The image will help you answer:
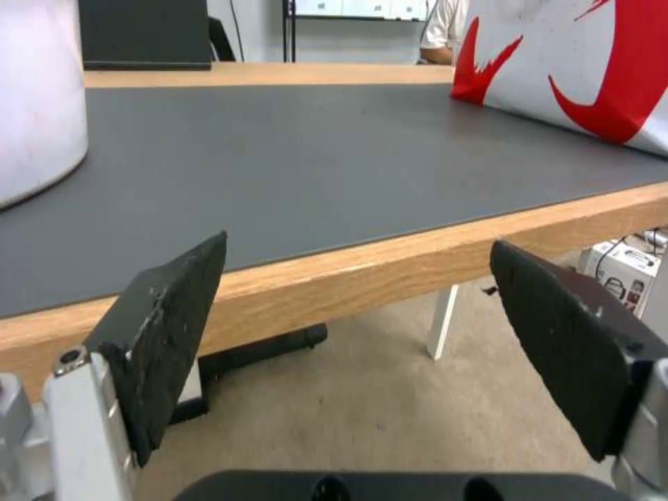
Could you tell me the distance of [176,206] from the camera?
0.20 metres

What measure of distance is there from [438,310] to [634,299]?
86.2 cm

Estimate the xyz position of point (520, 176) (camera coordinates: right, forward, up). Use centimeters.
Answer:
(15.6, 27.9, 4.7)

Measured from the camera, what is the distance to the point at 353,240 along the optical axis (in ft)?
0.62

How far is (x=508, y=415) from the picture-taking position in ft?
3.54

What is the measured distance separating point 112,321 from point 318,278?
9.7cm

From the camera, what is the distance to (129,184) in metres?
0.22

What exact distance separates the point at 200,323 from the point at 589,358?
0.11 metres

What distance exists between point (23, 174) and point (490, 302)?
1.62m

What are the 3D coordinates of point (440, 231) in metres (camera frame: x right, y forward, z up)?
(0.066, 0.206, 0.009)

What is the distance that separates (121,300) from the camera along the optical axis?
0.09m

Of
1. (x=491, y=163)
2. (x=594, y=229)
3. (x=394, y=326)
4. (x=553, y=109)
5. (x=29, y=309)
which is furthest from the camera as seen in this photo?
(x=394, y=326)

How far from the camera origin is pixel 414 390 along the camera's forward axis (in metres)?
1.14

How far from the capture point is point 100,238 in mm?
172

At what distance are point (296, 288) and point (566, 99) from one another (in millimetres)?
381

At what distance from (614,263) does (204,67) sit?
5.457 feet

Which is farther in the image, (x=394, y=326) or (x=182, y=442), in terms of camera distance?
(x=394, y=326)

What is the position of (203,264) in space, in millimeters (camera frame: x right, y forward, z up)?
(-42, 109, -3)

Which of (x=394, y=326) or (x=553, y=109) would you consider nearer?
(x=553, y=109)

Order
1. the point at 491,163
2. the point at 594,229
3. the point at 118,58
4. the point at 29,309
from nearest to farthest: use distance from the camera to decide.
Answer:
the point at 29,309 → the point at 594,229 → the point at 491,163 → the point at 118,58

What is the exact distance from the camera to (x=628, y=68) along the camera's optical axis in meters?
0.32

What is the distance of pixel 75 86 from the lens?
208mm
